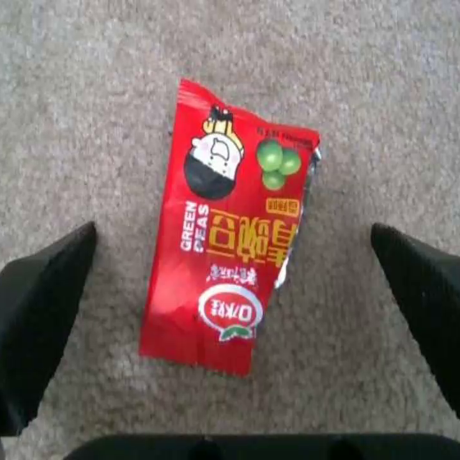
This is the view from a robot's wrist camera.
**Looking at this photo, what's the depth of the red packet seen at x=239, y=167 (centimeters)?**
10.8 centimeters

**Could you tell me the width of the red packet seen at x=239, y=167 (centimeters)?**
4.4 centimeters

